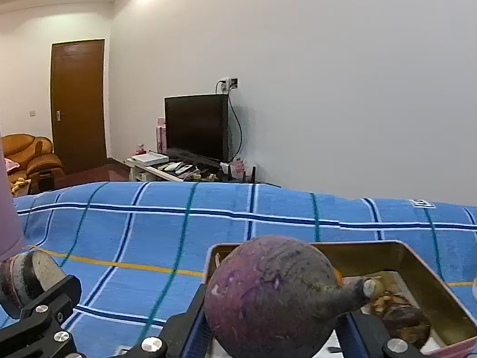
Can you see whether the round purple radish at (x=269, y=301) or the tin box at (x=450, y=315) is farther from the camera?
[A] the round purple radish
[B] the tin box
[B] the tin box
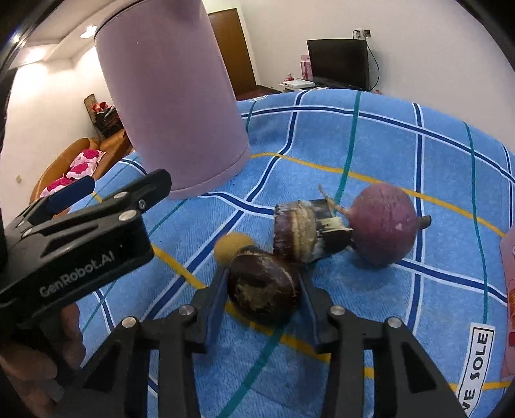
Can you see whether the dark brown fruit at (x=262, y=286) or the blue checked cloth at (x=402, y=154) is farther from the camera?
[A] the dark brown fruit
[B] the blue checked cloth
[B] the blue checked cloth
